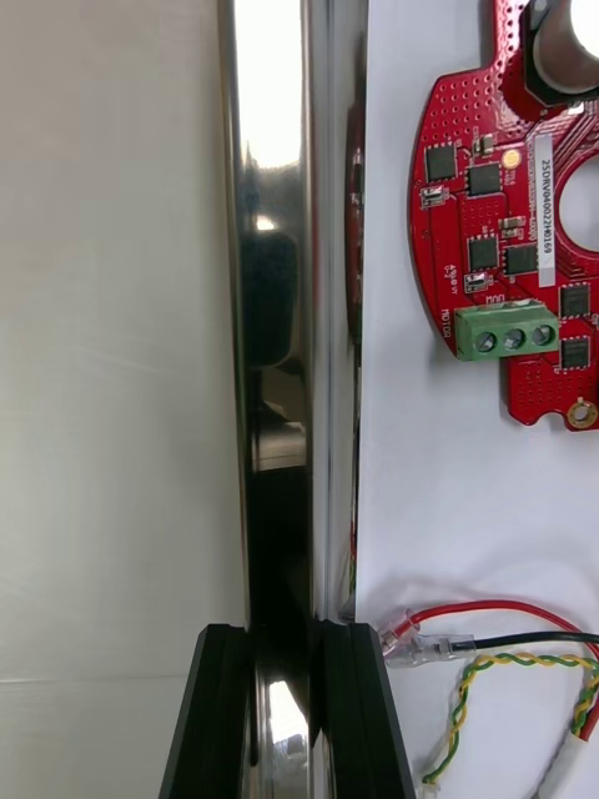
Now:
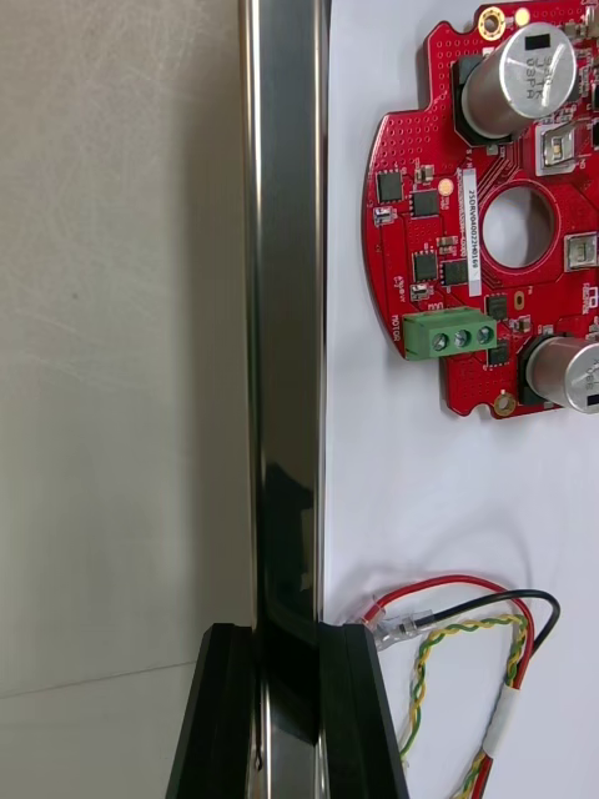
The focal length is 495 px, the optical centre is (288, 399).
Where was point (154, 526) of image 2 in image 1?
out of view
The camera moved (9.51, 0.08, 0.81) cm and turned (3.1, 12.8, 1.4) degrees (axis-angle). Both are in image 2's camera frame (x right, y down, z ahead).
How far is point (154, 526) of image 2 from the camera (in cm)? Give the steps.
Match in image 1: out of view, so can't triangulate
Estimated depth ~ 13.7 cm
